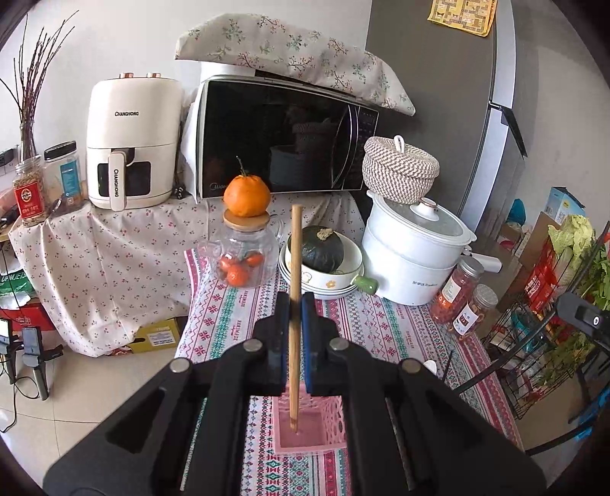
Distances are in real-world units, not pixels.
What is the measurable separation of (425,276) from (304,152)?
37.1cm

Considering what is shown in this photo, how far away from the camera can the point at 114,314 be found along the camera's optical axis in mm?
421

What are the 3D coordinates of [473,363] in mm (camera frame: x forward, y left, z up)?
(310, -350, -242)

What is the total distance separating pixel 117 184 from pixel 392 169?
0.51 metres

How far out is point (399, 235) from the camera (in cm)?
37.9

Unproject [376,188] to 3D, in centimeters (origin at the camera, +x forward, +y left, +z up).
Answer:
(44.4, -16.5, 10.3)

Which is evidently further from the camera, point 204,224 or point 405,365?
point 204,224

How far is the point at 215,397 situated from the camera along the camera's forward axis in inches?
1.97

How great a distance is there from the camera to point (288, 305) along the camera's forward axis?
11.2 centimetres

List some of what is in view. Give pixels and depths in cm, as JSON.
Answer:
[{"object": "basket", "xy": [305, 438], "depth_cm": 20.7}, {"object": "chopstick", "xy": [294, 267], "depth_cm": 13.4}]

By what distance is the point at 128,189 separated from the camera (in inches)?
15.37

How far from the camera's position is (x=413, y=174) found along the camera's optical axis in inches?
14.86

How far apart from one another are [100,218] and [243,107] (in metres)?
0.38

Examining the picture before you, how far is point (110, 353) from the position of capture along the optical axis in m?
0.46

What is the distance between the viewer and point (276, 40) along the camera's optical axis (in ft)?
1.04

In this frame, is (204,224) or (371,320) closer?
(371,320)

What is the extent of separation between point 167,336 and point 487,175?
0.96 meters

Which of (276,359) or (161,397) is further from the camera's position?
(276,359)
